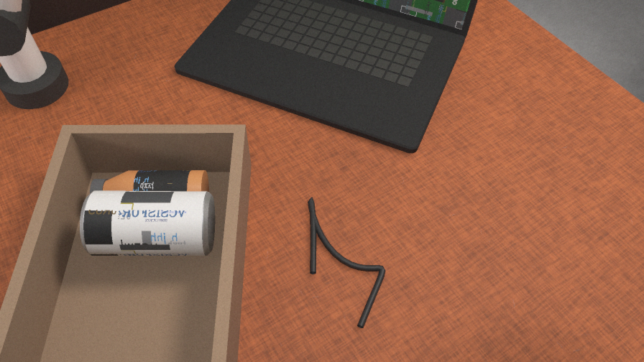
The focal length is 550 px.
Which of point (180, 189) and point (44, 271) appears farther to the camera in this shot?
point (180, 189)

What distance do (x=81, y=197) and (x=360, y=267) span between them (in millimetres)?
324

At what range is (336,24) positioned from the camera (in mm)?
808

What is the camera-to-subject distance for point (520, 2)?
81.32 inches

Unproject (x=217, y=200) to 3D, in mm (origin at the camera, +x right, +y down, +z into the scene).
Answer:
(-121, 22, 639)

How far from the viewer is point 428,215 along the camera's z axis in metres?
0.635

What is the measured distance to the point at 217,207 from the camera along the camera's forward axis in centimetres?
63.2

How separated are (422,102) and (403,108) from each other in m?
0.028

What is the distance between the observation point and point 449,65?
764 mm

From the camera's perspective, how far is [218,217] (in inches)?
24.61

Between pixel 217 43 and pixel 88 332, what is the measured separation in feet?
1.394

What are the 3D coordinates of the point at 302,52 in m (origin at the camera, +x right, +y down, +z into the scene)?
(-0.028, -0.179, 0.772)

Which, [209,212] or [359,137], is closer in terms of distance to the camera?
[209,212]

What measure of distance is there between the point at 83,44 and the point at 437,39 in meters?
0.509

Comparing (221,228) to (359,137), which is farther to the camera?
(359,137)

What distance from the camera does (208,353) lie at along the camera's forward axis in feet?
1.758

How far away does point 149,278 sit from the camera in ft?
1.904
